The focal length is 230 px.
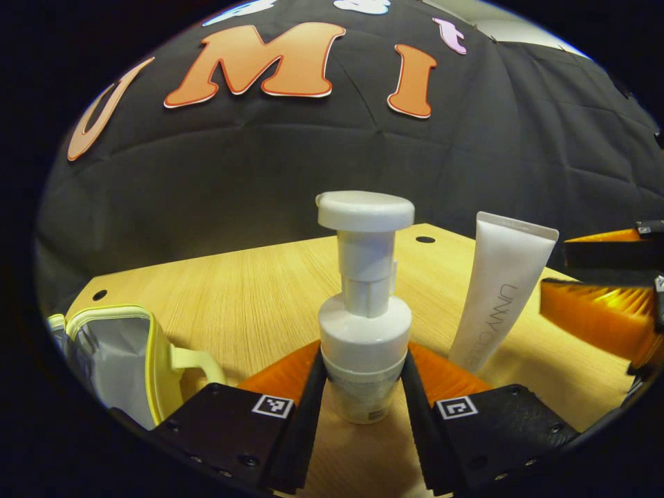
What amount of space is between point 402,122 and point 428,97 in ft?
0.521

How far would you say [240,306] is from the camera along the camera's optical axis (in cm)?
33.5

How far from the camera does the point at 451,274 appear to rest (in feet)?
1.366

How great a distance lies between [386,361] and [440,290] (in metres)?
0.328

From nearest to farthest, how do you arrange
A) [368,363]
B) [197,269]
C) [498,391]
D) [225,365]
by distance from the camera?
[498,391]
[368,363]
[225,365]
[197,269]

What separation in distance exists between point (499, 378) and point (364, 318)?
0.232 metres

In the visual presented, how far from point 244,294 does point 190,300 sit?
4.51 inches

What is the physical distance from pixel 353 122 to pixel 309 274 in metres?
0.423

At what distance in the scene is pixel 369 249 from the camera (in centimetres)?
7.9

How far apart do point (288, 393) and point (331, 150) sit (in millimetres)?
532

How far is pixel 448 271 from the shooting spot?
430 mm

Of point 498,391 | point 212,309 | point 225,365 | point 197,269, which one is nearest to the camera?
point 498,391

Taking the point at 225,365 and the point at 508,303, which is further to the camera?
the point at 225,365

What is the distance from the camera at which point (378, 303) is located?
9.0 cm

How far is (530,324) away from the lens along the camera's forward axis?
9.00 inches

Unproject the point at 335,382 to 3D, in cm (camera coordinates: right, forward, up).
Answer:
(-0.1, 10.5, -8.5)

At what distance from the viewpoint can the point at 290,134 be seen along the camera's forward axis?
0.437 meters

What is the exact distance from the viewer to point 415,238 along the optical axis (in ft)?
2.032

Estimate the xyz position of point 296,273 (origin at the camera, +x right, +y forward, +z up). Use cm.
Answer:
(-7.2, 43.5, -5.5)

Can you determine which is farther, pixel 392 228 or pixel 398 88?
pixel 398 88

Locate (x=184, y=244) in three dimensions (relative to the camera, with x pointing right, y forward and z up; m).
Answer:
(-0.367, 0.459, 0.014)

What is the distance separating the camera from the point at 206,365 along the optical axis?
0.472 feet

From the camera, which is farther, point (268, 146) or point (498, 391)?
point (268, 146)
